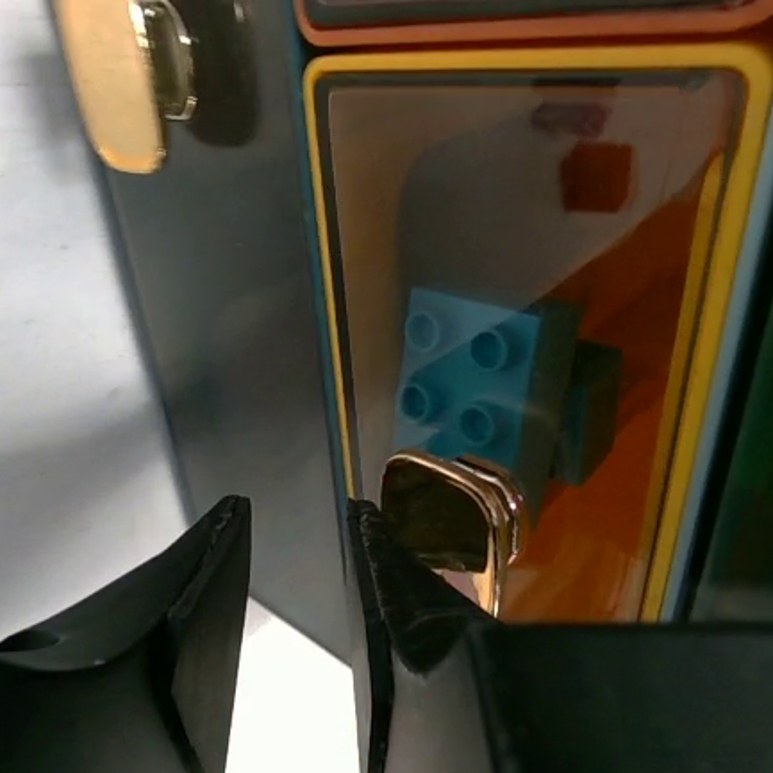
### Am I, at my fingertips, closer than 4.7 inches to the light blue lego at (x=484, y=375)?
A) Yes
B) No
A) Yes

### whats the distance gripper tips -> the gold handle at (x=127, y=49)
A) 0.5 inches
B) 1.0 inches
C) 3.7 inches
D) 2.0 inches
C) 3.7 inches

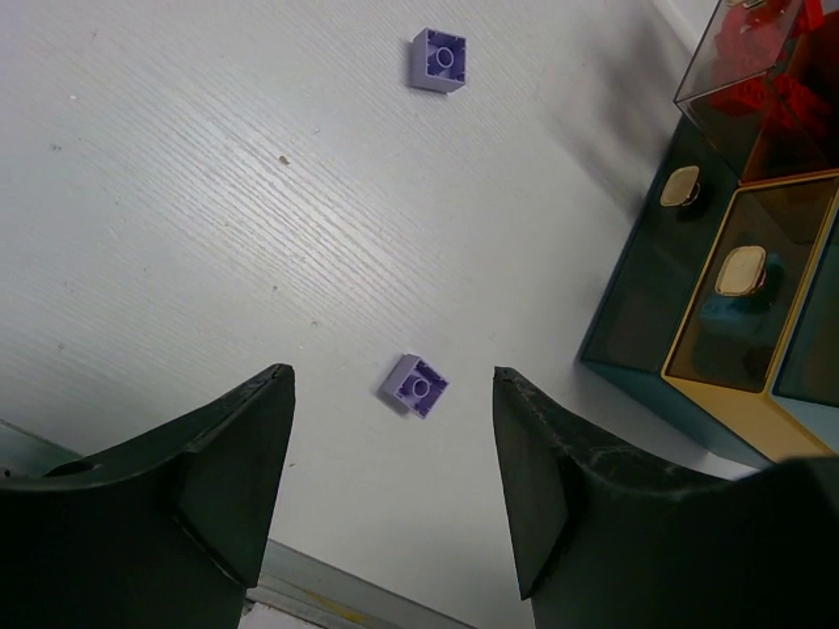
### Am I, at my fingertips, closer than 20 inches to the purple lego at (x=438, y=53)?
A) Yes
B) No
A) Yes

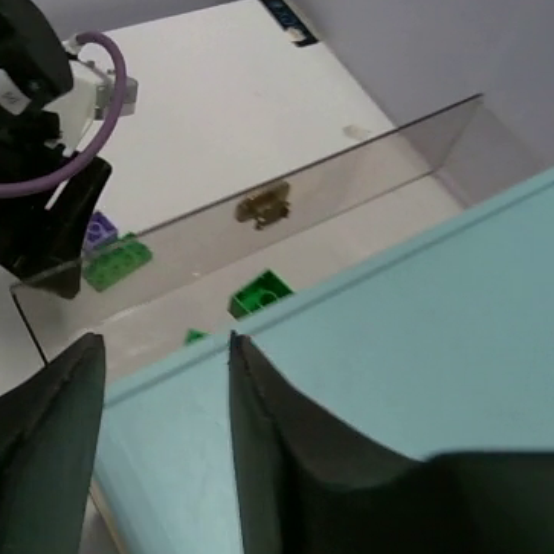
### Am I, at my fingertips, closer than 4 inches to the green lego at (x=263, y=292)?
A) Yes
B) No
B) No

